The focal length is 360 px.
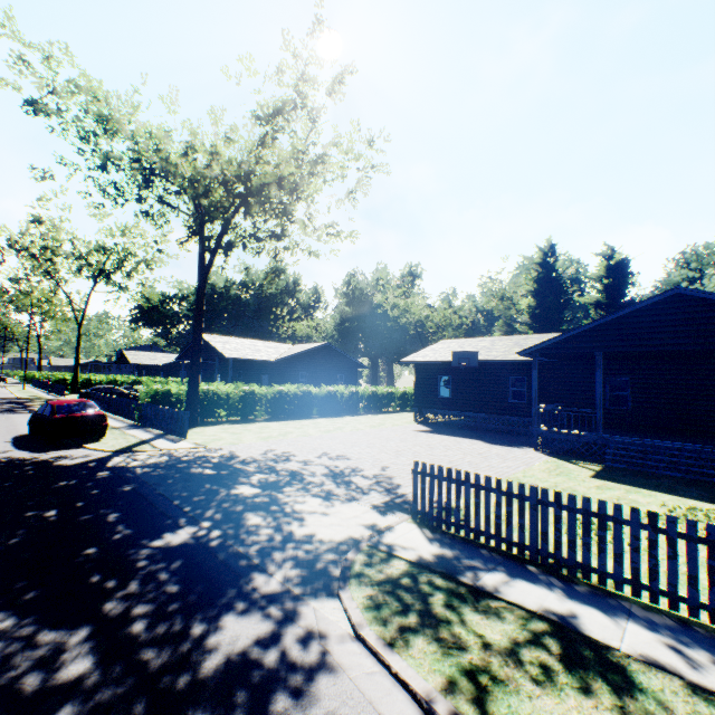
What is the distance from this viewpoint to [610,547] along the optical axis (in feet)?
21.8

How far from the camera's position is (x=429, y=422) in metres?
26.0

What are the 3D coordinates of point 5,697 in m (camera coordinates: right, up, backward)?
(-3.13, -3.02, -3.17)

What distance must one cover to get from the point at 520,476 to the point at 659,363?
454 inches

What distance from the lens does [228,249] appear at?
801 inches

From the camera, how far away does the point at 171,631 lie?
405 cm

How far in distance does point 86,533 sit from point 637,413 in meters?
20.6

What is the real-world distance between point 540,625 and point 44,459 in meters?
14.4

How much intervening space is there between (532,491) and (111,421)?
22.4 m

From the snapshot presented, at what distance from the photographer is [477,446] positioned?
17094mm

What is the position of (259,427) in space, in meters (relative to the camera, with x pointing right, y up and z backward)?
(-5.75, -4.10, -21.02)

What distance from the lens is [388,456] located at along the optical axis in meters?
14.1

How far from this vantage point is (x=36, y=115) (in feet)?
52.5

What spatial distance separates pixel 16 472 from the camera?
10.1 m

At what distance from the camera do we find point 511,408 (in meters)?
22.0

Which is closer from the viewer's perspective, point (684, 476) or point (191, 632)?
point (191, 632)

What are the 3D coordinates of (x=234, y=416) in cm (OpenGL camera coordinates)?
(-841, -399, -2434)

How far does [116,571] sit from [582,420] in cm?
2117

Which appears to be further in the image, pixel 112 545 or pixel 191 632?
pixel 112 545

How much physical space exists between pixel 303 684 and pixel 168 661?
1.42 metres

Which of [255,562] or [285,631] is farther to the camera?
[255,562]

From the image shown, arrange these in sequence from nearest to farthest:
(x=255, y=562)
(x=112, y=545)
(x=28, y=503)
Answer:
(x=255, y=562) < (x=112, y=545) < (x=28, y=503)

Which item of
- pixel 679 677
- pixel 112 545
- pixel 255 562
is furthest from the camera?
pixel 112 545
